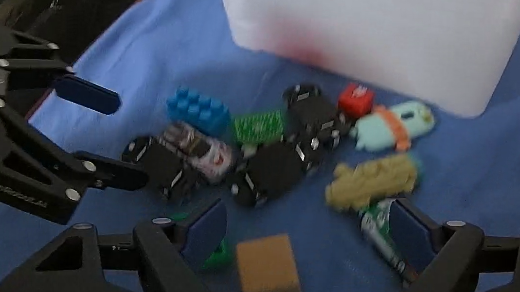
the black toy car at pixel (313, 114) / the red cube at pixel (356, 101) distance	3.2 centimetres.
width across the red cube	2.4 centimetres.
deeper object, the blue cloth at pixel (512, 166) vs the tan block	The blue cloth.
